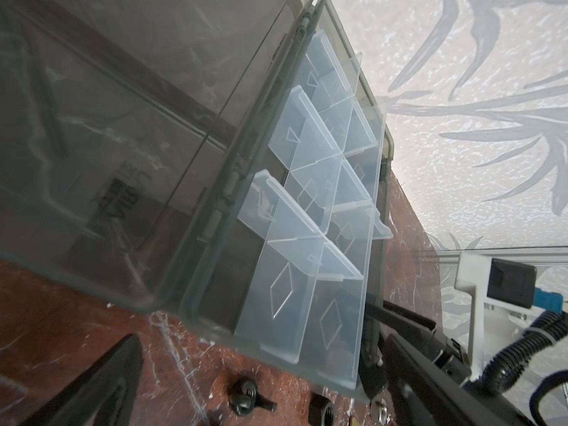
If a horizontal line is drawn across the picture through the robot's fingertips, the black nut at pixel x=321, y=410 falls below it.
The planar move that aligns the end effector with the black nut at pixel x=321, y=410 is 5 centimetres right and 15 centimetres down.
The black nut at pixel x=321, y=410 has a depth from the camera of 21 centimetres.
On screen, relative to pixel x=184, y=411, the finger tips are higher.
